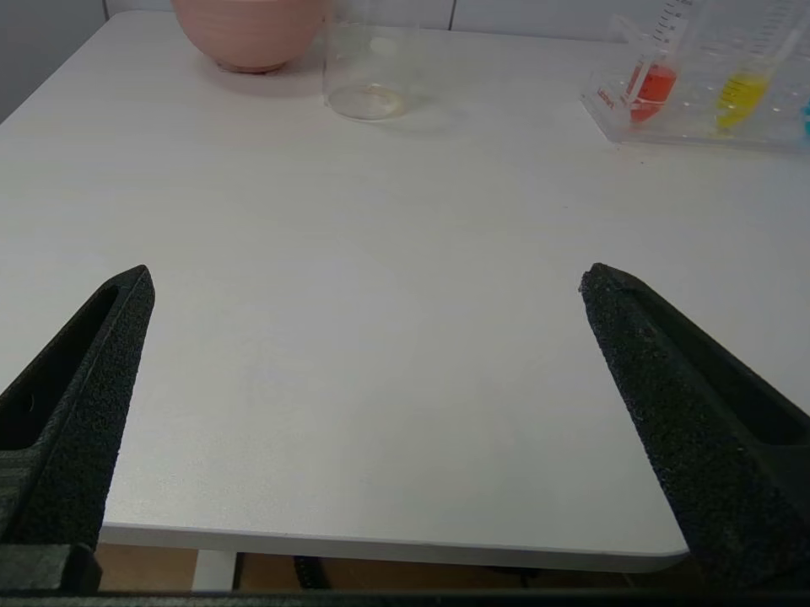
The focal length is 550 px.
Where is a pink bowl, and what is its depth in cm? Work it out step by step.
Position in the image: (254, 34)
Opposite edges: (187, 36), (315, 36)
Size in the image = 315 - 187 = 128 px
True size ≈ 11.2 cm
Distance from the camera = focal length × true size / size in the image = 550 × 11.2 / 128 = 48.1 cm
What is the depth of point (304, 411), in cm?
24.6
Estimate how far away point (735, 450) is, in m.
0.073
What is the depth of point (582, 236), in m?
0.351
